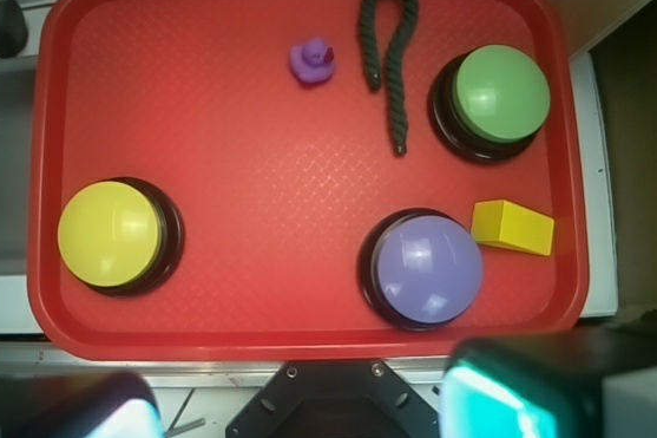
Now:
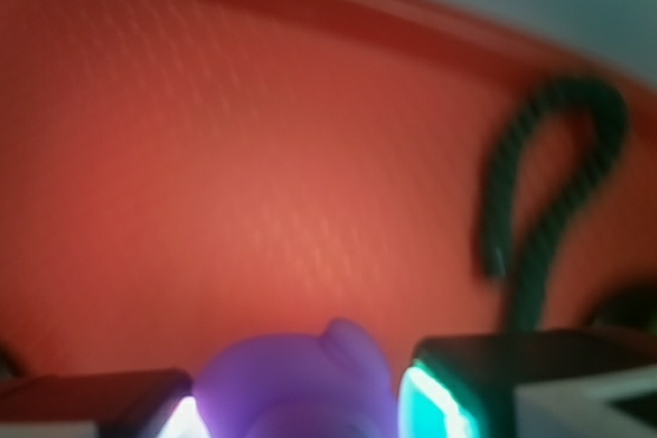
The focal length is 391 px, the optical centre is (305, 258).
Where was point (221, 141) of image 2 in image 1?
[231, 58]
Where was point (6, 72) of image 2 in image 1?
[114, 59]
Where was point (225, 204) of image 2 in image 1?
[242, 86]
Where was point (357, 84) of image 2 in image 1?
[286, 12]
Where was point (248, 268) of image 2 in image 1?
[262, 111]
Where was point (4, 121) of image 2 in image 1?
[121, 81]
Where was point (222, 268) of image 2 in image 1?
[250, 115]
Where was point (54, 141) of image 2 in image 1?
[151, 83]
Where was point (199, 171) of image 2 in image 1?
[225, 75]
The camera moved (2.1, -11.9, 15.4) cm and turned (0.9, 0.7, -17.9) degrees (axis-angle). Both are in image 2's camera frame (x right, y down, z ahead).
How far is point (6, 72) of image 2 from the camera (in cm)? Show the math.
Match in image 1: (114, 59)
Lens distortion: too large to triangulate
Estimated depth: about 14.6 cm
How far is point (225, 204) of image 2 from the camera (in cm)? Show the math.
Match in image 1: (242, 86)
Lens distortion: small
With the camera's turn undone = (242, 86) rotated by (-0.9, -0.7, 17.9) degrees = (292, 81)
Parallax in y = 81 - 204 = -123 px
Pixels from centre = 81 - 258 = -177 px
Depth = (focal length * move down - pixels from centre * move ahead) / parallax = (391 * (-11.9) - (-177) * 15.4) / (-123) = (-4652.9 - (-2725.8)) / (-123) = -1927.1 / (-123) = 15.7 cm
